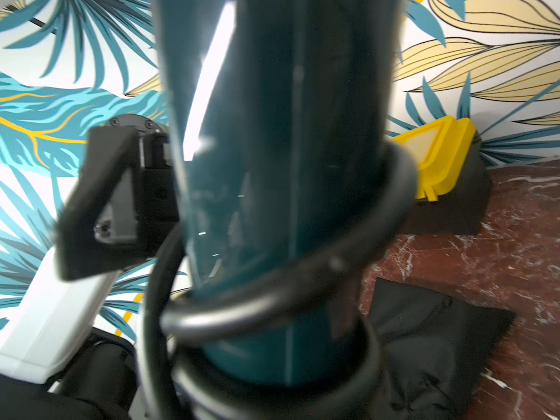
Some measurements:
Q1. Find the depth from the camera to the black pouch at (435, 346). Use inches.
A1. 12.6 inches

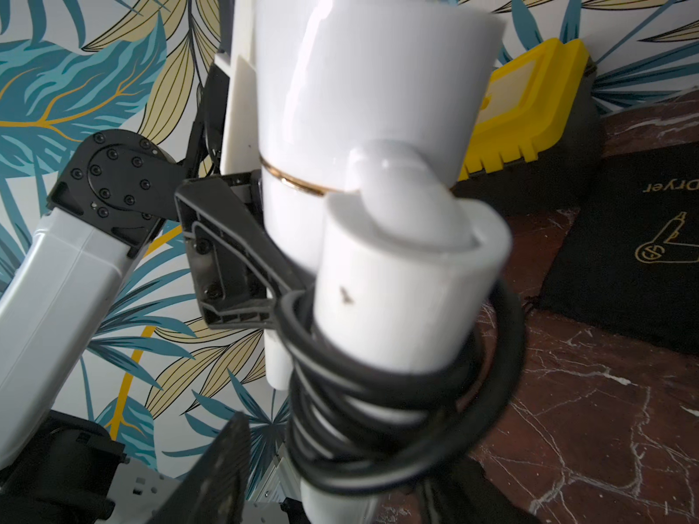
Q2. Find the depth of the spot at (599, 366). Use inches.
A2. 13.6 inches

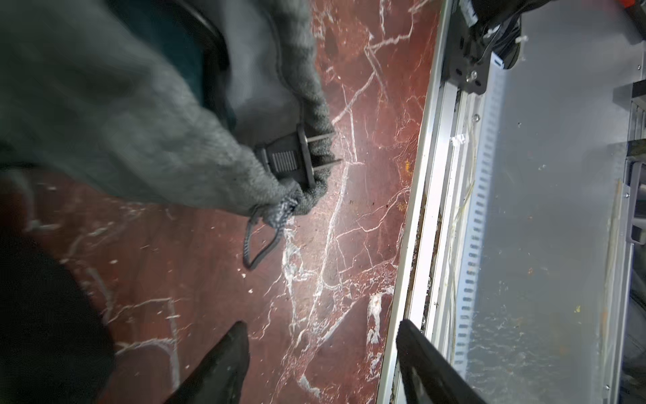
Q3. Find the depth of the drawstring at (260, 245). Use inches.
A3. 8.2 inches

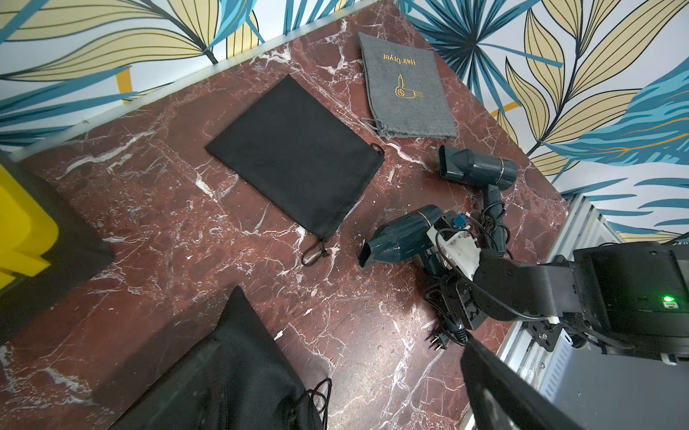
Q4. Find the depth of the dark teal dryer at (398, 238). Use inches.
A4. 15.0 inches

